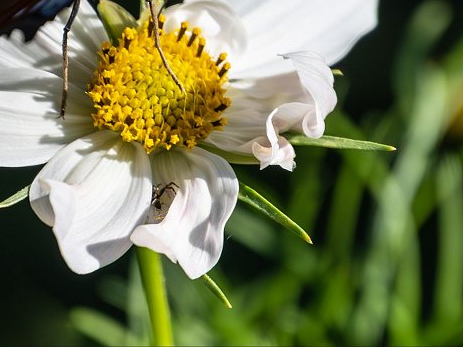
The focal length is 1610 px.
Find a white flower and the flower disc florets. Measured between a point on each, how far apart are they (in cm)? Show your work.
White flower: at (127, 91), depth ≈ 15.1 cm
Flower disc florets: at (155, 89), depth ≈ 15.1 cm
Difference across the image ≈ 0.3 cm
Depth difference = 15.1 - 15.1 = 0.0 cm
Straight-line distance = sqrt(difference across the image^2 + depth difference^2) = sqrt(0.3^2 + 0.0^2) = 0.3 cm
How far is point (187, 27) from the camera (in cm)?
16.1
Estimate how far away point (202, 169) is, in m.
0.145
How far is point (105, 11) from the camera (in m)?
0.158
